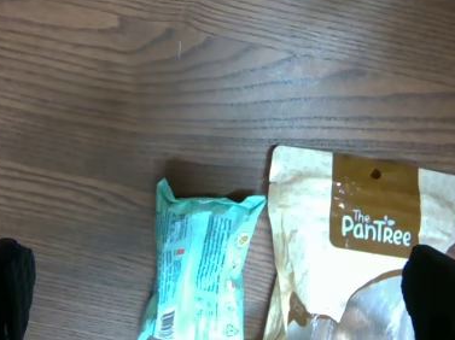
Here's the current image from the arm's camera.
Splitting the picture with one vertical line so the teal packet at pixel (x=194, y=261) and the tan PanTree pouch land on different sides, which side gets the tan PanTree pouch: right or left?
right
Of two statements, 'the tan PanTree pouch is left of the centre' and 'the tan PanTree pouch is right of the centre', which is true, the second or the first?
the second
